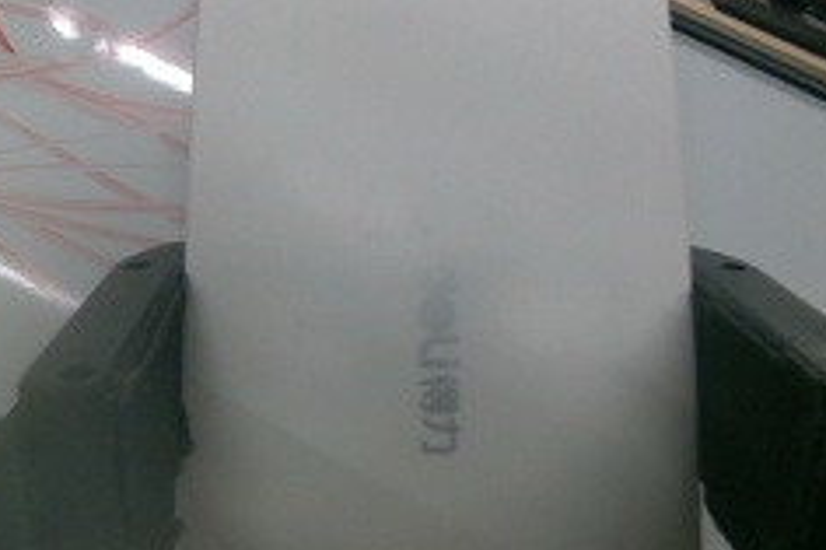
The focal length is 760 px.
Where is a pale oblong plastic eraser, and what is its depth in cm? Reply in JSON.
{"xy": [442, 485], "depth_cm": 8.5}
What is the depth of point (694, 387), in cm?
8.7
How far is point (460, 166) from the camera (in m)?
0.09
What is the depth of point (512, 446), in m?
0.08
